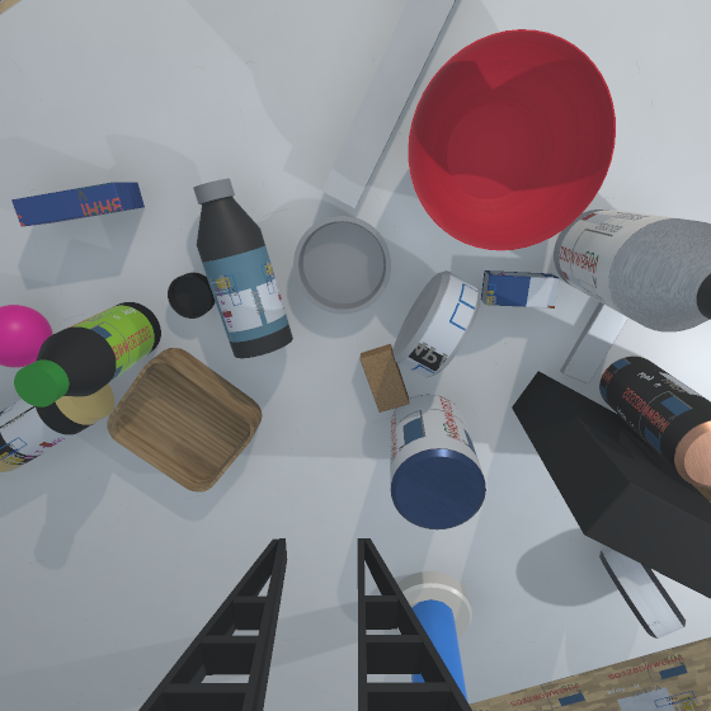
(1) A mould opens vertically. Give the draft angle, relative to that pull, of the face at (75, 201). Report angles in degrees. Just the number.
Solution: 90
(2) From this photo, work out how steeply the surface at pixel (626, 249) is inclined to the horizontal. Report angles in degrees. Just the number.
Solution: 90
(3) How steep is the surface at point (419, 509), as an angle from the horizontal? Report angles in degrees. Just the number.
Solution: 0
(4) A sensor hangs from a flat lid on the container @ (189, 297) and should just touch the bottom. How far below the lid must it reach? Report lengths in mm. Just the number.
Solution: 12
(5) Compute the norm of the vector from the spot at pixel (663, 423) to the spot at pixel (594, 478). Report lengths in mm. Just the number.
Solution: 84
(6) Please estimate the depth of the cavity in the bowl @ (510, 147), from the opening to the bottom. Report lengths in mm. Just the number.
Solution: 63
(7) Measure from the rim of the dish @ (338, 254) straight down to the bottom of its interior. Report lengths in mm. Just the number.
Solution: 13
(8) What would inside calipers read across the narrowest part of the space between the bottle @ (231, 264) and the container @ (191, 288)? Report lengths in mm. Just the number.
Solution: 10
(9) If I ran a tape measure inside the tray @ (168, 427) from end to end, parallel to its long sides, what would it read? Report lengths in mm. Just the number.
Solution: 111
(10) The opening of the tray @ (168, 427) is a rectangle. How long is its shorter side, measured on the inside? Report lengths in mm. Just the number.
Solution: 98
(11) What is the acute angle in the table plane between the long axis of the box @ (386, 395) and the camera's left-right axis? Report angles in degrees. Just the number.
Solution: 71
